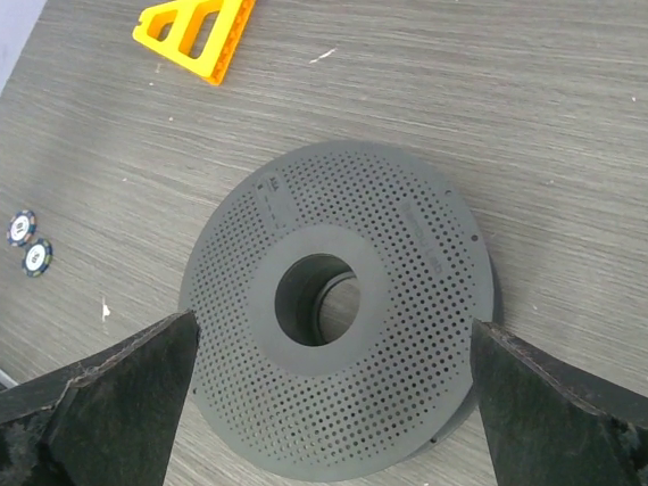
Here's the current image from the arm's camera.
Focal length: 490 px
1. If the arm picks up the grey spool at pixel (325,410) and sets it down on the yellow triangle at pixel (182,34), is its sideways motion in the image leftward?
yes
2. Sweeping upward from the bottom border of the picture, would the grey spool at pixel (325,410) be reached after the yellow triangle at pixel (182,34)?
no
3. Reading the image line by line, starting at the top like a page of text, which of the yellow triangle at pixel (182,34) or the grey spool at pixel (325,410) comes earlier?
the yellow triangle
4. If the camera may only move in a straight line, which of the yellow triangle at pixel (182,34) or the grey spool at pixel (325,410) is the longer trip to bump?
the yellow triangle
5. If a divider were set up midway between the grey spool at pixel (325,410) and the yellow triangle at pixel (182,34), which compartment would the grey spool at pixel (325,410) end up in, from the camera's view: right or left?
right
